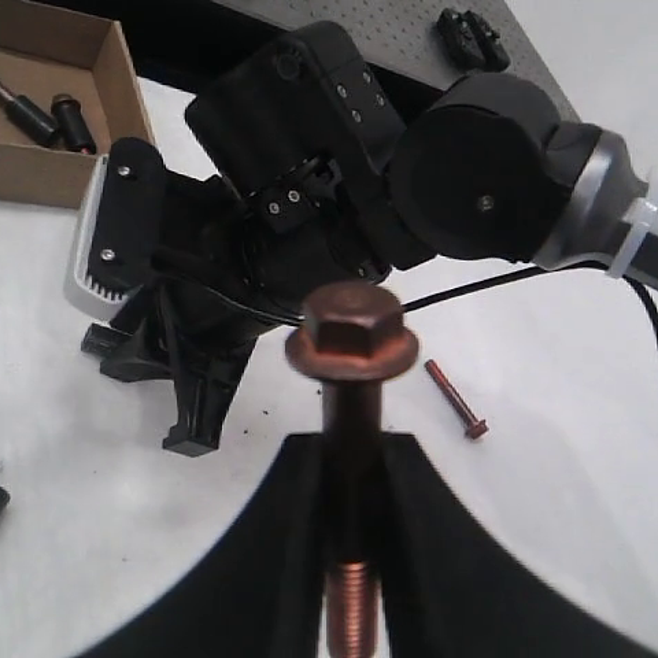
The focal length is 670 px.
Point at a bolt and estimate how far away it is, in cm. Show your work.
Pixel: (476, 428)
Opposite edges: (425, 367), (481, 435)
Size in the image = sqrt((481 - 425)^2 + (435 - 367)^2) = 88 px
True size ≈ 6.9 cm
Depth = focal length * true size / size in the image = 670 * 6.9 / 88 = 52.5 cm
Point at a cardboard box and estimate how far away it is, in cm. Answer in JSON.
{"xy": [44, 51], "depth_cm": 49.9}
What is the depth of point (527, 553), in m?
0.500
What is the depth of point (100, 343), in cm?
38.2
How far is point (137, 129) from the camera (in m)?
0.465
